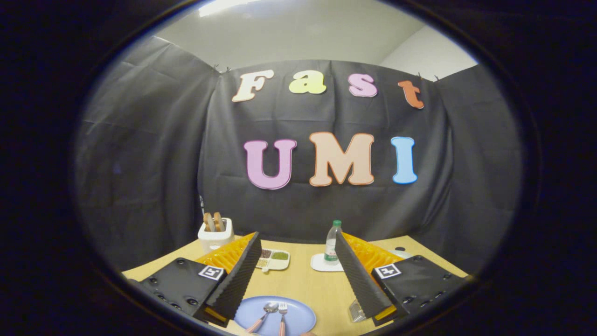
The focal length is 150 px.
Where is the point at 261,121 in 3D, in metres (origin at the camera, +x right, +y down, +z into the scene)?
(-0.226, -0.343, 0.803)

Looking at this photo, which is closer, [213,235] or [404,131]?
[213,235]

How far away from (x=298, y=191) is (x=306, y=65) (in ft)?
3.108

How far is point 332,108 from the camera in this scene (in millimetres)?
761

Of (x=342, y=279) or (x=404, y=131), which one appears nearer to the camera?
(x=342, y=279)

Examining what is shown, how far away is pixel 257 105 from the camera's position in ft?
2.648

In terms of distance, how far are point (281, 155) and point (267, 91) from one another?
495mm

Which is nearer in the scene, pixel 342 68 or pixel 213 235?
pixel 213 235

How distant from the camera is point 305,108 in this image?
2.546 ft

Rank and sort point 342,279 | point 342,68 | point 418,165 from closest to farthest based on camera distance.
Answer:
point 342,279 → point 418,165 → point 342,68

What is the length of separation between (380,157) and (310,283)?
2.401ft

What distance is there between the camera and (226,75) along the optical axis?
2.763 ft

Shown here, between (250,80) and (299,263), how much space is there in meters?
1.252

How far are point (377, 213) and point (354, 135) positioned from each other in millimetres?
498

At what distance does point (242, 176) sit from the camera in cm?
80.6

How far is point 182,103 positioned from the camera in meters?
0.665

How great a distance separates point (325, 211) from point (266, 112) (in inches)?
27.79

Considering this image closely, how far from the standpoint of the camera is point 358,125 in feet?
2.452

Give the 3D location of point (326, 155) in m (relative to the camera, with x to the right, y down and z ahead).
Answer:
(0.128, -0.110, 0.762)

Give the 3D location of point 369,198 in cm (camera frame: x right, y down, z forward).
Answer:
(35.1, 14.3, 73.2)

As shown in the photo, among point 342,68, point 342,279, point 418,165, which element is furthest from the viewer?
point 342,68

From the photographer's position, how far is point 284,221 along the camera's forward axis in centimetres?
77.8

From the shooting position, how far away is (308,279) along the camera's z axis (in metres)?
0.397
